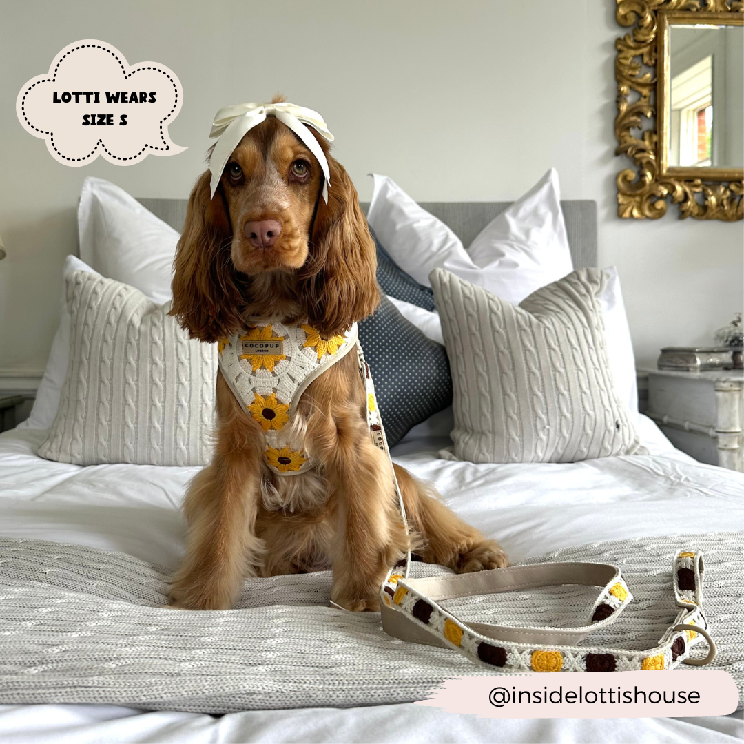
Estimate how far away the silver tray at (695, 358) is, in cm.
250.6
